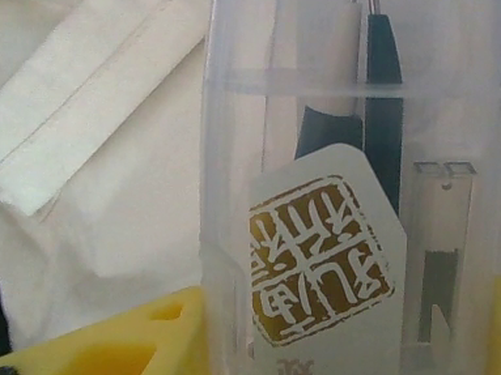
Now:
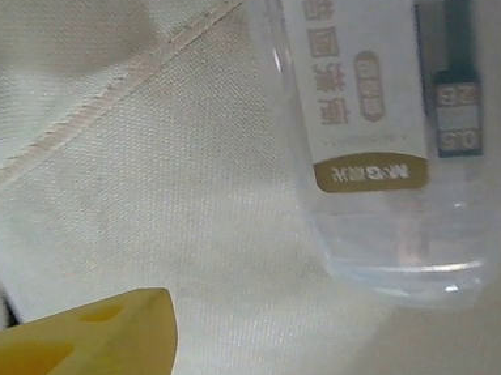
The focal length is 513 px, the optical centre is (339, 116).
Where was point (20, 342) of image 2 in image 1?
on the gripper
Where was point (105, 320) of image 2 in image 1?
on the gripper
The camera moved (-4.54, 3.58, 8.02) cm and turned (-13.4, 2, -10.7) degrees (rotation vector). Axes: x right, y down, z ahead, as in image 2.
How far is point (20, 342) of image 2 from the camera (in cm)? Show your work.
Same point in image 1: it moves with the camera, so can't triangulate
Depth: about 7.1 cm
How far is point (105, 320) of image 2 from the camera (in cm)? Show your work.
Same point in image 1: it moves with the camera, so can't triangulate
Depth: about 7.8 cm
